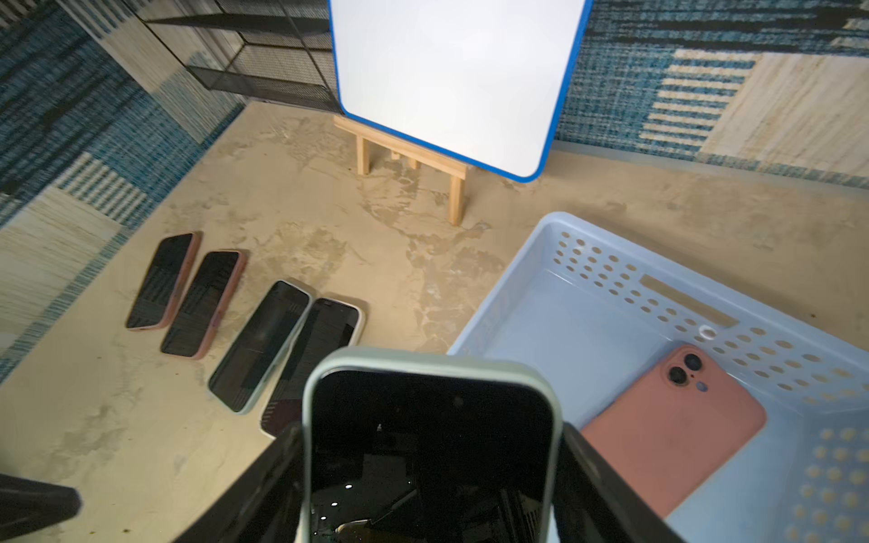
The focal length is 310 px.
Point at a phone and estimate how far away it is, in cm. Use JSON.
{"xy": [158, 297], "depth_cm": 46.1}
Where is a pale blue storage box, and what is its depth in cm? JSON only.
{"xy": [589, 306], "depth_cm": 32.3}
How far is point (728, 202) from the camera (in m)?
0.347
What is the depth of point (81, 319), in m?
0.495
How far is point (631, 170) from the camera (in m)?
0.395
